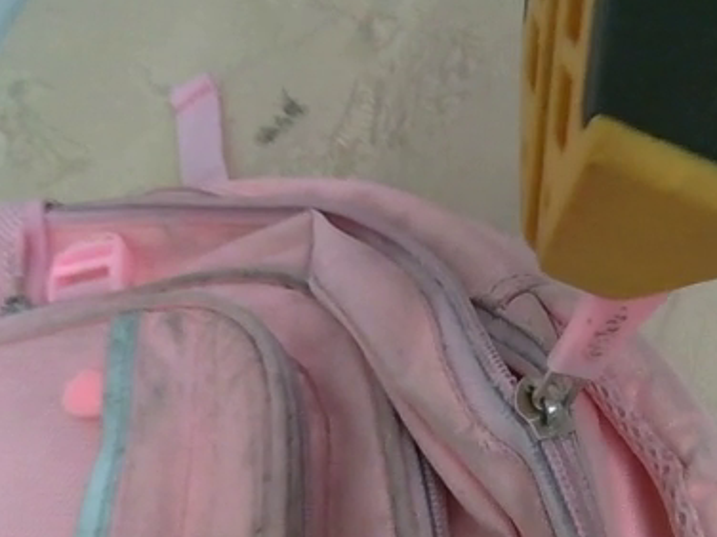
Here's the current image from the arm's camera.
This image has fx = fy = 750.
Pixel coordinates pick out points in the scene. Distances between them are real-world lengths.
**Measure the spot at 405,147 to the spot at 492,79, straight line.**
4.8 centimeters

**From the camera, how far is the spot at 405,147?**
33.0 centimeters

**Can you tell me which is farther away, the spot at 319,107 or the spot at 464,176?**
The spot at 319,107

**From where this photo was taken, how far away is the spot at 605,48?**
6.7 centimeters

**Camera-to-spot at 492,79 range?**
32.9 centimeters

